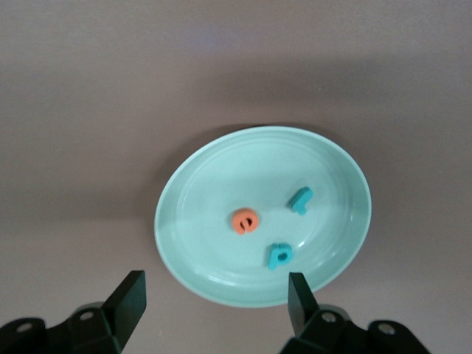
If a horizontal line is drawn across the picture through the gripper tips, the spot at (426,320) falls below it.
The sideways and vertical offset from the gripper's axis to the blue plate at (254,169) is 3 cm right and 6 cm up.
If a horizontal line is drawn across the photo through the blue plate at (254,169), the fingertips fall below it.
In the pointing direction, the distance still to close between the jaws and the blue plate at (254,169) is 10 cm.
